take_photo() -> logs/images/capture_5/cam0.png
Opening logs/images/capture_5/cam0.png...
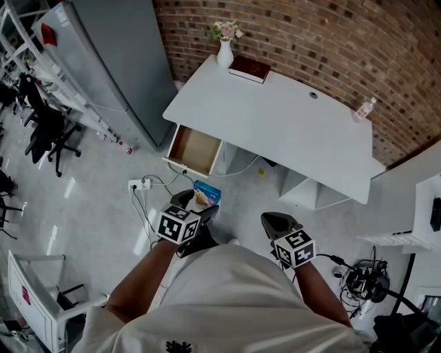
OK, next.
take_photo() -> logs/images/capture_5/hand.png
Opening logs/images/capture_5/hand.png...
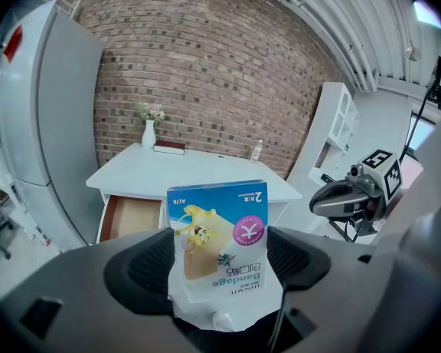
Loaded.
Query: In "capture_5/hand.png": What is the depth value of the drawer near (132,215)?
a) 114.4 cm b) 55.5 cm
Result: b
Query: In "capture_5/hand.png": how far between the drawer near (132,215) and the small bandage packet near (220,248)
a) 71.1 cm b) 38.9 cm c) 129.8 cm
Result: a
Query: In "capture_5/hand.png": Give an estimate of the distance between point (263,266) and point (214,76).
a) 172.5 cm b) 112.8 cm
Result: b
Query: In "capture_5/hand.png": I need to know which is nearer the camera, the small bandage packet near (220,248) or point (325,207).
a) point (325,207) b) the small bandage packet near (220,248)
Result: b
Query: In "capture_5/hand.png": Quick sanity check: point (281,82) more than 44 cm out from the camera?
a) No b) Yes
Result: b
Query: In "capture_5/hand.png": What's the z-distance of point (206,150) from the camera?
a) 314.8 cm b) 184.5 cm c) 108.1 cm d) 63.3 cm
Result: c
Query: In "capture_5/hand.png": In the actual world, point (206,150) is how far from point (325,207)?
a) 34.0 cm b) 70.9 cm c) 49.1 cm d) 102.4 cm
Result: d
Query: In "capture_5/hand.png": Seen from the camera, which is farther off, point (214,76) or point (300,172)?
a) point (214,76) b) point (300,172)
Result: b
